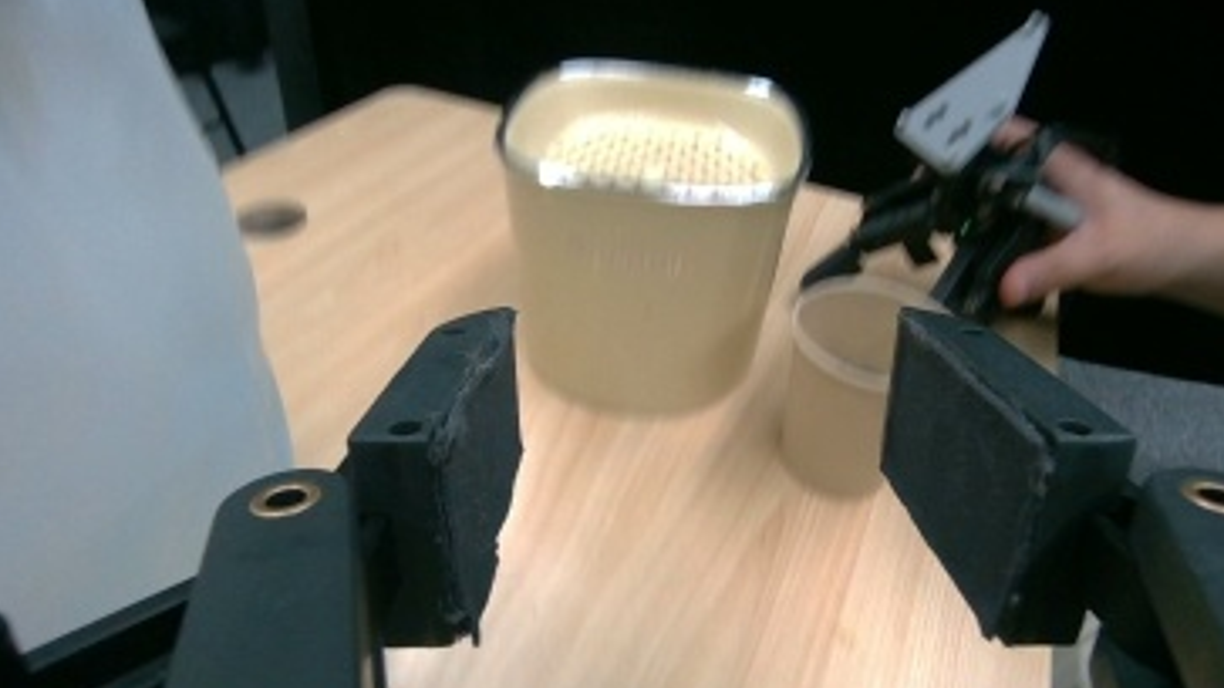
What is the length of the cream perforated container at its widest or tallest, whichever is longer?
Looks like 0.193 m.
is the cream perforated container over 0.05 m wide
Return a boolean.
true
